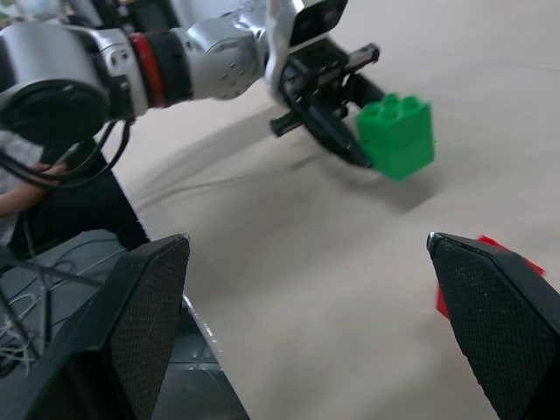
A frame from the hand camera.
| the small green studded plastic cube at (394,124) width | 4 centimetres. |
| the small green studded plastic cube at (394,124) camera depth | 20 centimetres. |
